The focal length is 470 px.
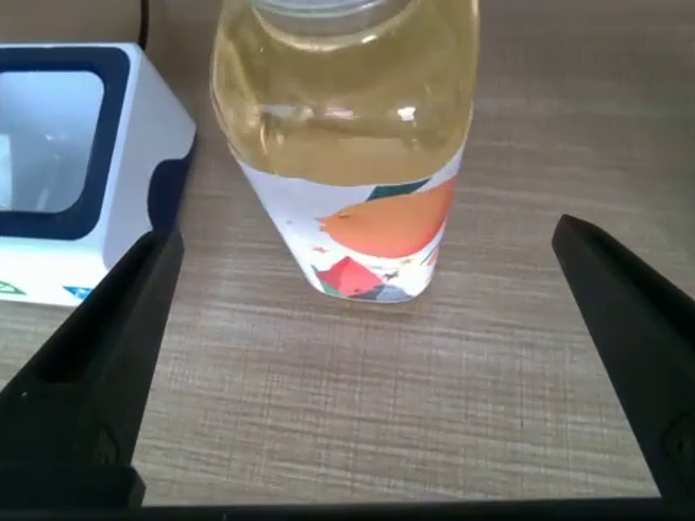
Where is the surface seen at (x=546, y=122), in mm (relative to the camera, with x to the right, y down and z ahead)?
(102, -71, 247)

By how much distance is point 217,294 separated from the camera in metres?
0.23

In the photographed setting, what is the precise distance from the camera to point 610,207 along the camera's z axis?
227 millimetres

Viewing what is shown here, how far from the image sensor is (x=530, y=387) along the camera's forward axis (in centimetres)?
20.2

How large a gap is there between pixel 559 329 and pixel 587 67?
0.15m

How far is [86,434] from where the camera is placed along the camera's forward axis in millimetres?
68

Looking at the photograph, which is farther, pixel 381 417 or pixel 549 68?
pixel 549 68

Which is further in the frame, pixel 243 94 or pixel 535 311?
pixel 535 311

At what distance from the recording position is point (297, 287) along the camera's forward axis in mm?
227

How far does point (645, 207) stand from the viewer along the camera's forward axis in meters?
0.23

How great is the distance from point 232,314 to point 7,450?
16.4cm

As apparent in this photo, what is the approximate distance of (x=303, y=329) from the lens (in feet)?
0.72

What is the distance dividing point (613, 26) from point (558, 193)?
112 millimetres

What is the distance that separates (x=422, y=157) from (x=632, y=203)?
17.7 centimetres

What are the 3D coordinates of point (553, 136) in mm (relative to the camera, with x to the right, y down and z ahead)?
(104, -63, 244)

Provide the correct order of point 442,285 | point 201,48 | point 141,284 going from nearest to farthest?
point 141,284 → point 442,285 → point 201,48

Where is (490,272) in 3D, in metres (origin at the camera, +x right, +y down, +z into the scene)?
(0.066, 0.006, 0.221)

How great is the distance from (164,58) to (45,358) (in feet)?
0.86

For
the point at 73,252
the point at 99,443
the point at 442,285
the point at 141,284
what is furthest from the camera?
the point at 442,285

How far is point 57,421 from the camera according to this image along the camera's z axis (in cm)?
6.6

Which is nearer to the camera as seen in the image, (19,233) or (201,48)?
(19,233)

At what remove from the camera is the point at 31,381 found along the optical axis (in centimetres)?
7.1

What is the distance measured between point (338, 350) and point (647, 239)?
14.9cm
